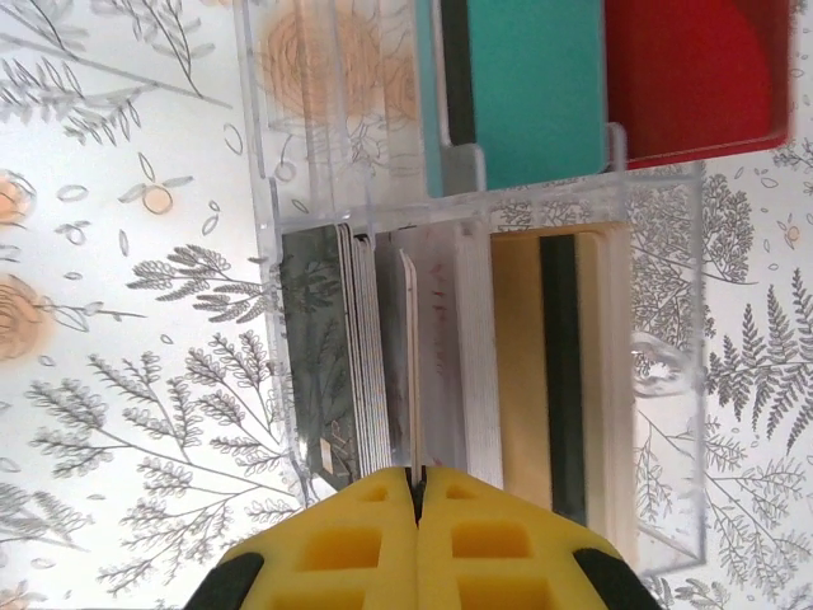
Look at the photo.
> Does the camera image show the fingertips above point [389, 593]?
yes
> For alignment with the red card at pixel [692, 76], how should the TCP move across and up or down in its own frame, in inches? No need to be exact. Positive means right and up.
(2, 3)
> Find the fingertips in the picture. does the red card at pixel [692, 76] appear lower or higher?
higher
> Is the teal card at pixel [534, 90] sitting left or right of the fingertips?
right
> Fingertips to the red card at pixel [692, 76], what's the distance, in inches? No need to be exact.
4
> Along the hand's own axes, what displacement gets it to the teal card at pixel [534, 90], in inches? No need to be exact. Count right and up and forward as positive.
(1, 3, 3)
